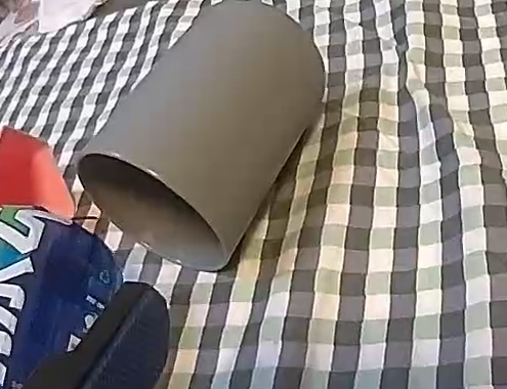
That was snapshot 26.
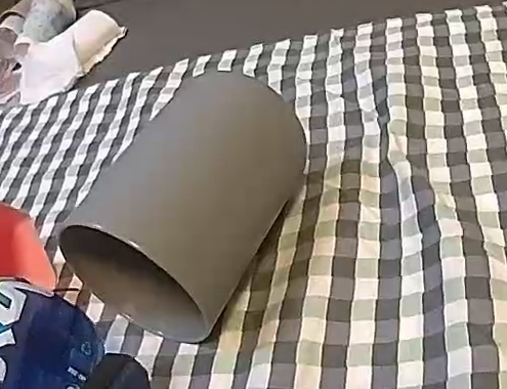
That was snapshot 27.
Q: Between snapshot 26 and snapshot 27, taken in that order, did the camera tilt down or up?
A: up
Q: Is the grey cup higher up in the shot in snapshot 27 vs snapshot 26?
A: no
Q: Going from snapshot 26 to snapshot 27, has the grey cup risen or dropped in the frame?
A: dropped
